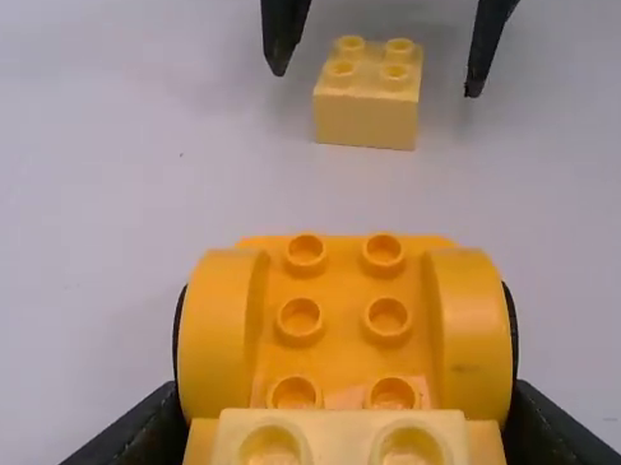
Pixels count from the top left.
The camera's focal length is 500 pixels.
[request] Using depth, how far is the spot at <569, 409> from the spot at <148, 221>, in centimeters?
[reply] About 11.7 centimeters
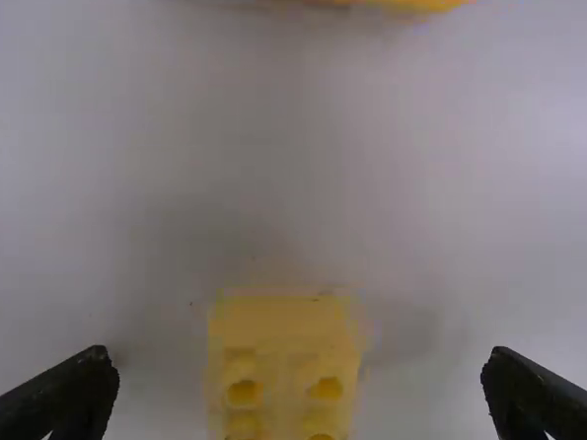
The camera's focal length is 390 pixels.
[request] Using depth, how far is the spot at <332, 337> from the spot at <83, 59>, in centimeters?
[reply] About 7.3 centimeters
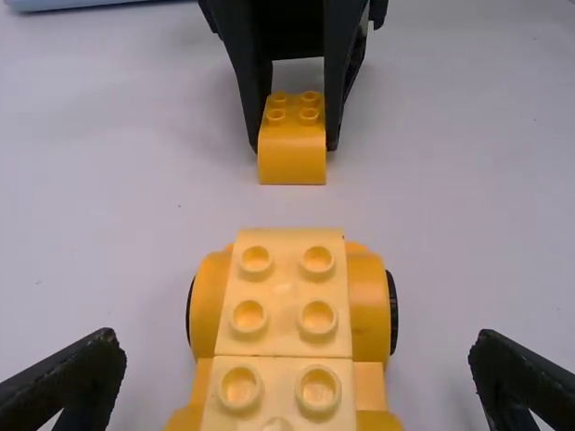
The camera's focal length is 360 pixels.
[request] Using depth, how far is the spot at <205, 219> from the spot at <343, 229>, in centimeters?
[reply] About 6.2 centimeters
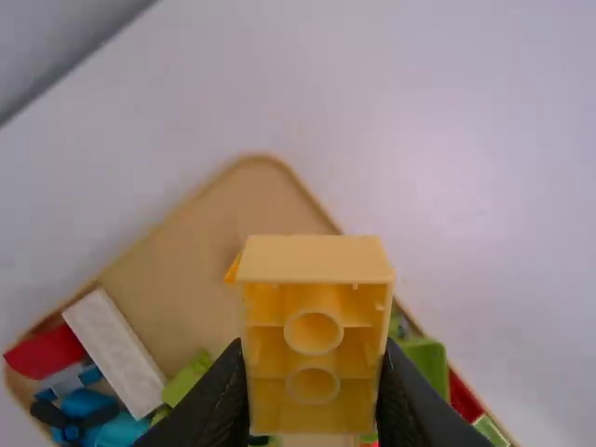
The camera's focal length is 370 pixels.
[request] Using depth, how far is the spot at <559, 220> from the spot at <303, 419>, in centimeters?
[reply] About 29.4 centimeters
